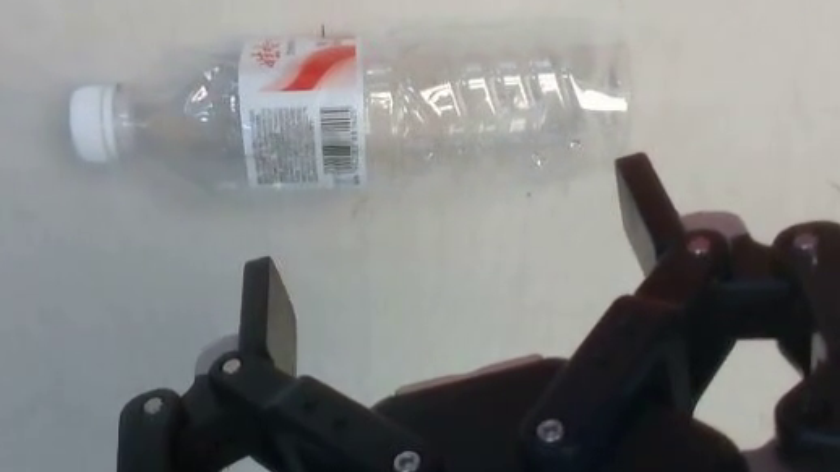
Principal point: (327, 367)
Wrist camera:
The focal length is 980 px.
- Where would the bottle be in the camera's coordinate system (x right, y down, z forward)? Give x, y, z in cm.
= (-1.7, -9.9, 38.3)
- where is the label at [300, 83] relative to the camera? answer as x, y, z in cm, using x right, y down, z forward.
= (-1.0, -11.0, 38.1)
